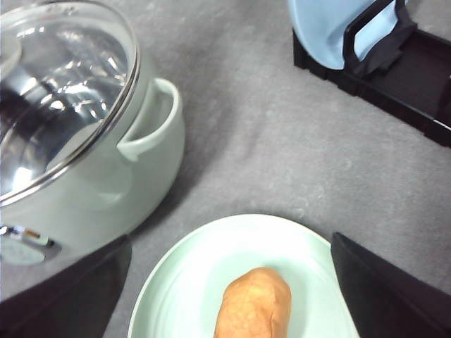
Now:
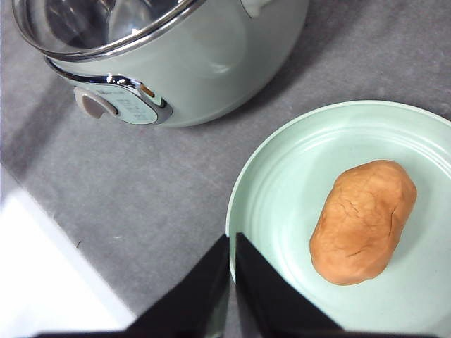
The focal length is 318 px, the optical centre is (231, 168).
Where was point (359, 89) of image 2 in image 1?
[236, 203]
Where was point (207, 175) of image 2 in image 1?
hidden
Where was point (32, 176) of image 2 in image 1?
out of view
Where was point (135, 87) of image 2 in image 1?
[18, 234]
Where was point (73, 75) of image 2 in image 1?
out of view
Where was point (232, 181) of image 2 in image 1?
[132, 307]
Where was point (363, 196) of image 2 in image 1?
[246, 306]
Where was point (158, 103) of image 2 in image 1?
[44, 243]
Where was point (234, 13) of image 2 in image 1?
[115, 161]
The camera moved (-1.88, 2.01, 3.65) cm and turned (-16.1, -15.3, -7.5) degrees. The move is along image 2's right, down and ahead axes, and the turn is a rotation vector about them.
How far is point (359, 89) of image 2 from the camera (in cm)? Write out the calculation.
Match in image 1: (236, 203)
Lens distortion: small
With the camera's turn undone = (236, 203) rotated by (16.1, 15.3, 7.5) degrees = (325, 118)
Disparity in x = 325 - 359 = -34 px
Pixels from centre = 325 - 231 = 94 px
Depth = (focal length * move right - pixels from centre * move ahead) / disparity = (318 * (-1.88) - 94 * 3.65) / (-34) = (-597.84 - 343.1) / (-34) = -940.94 / (-34) = 27.7 cm
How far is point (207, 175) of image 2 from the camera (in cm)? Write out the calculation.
Match in image 1: hidden, so can't triangulate
Depth: about 31.7 cm
